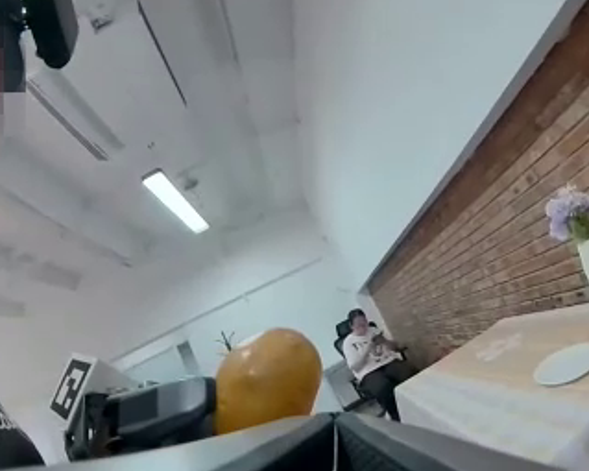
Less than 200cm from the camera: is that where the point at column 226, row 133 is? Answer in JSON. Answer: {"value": false}
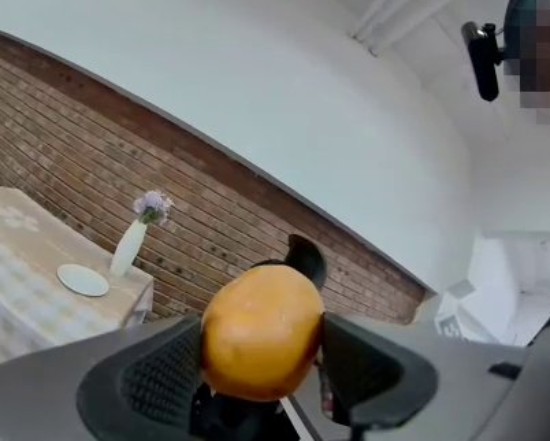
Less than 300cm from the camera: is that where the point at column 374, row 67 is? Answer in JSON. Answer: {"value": true}
